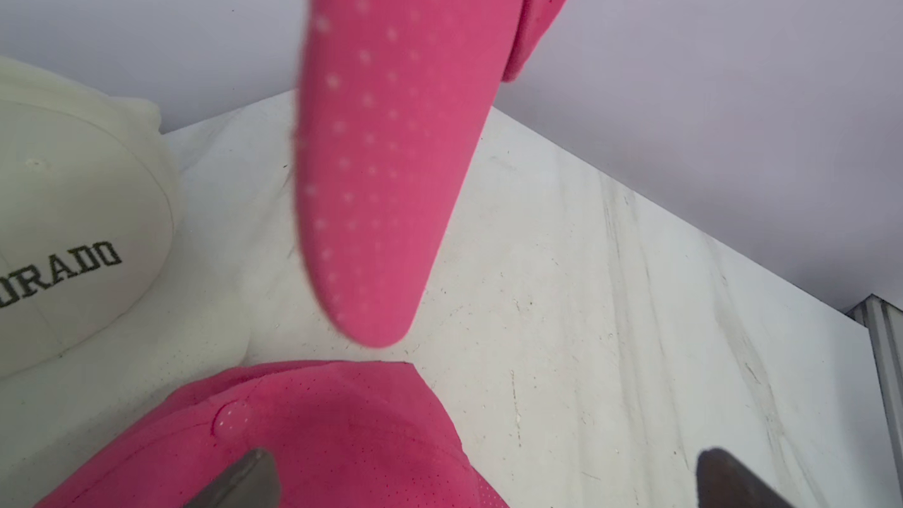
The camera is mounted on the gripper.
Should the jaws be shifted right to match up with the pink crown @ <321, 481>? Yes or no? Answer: No
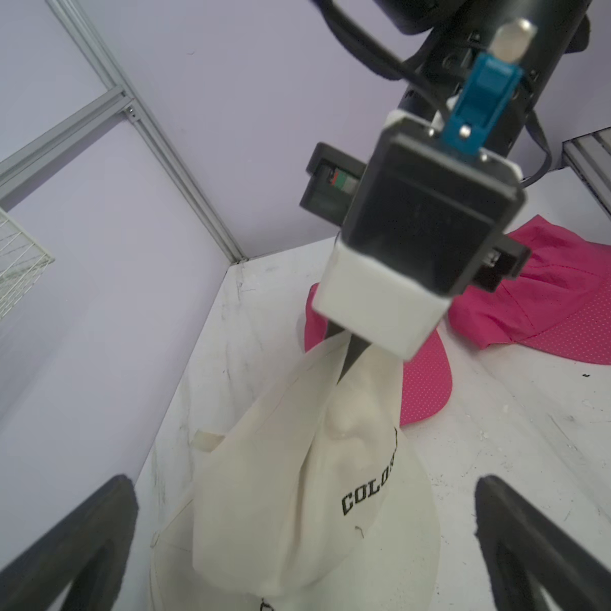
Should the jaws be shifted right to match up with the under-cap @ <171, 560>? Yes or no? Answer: No
